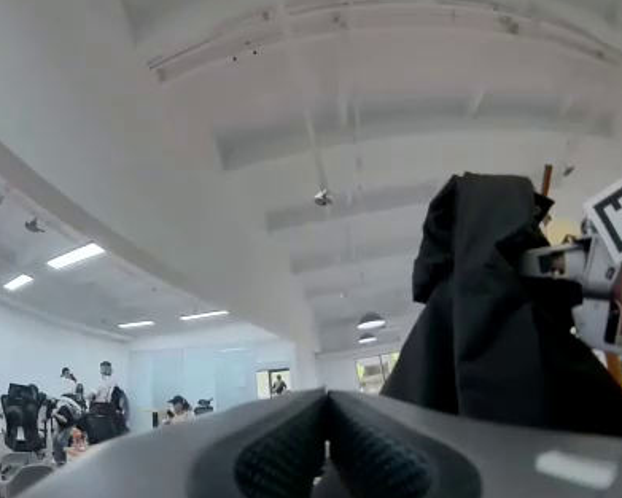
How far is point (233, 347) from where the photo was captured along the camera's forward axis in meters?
5.315

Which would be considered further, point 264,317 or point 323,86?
point 264,317

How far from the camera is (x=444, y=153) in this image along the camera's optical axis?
2986mm

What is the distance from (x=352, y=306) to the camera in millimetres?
6492

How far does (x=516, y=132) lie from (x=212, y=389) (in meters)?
7.351

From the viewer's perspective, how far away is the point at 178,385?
4.724 meters

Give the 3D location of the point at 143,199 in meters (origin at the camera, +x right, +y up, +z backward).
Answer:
(-1.093, 0.340, -1.407)

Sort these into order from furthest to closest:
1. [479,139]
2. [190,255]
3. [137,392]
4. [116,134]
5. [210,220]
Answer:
[137,392], [479,139], [210,220], [190,255], [116,134]

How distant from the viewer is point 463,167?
127.63 inches

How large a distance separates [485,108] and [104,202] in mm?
3680

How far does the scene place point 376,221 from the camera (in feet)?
13.924

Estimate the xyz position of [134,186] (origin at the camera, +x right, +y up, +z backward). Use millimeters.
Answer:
(-1109, 408, -1324)

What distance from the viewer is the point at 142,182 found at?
1.398 m

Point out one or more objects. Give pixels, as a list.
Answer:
- garment (506,312)

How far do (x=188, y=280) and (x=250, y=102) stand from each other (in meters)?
1.720

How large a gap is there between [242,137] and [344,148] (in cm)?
116.7

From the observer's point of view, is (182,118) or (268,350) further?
(268,350)

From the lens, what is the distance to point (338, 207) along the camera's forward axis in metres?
3.791
